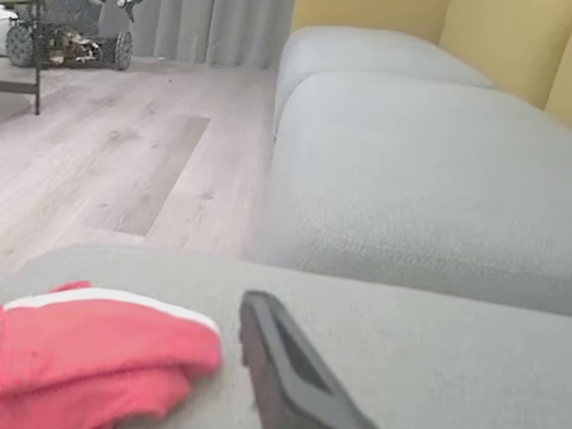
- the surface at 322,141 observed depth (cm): 107.1
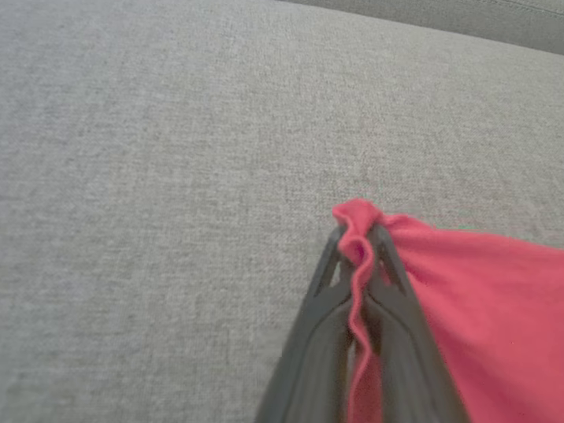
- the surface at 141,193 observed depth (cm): 13.1
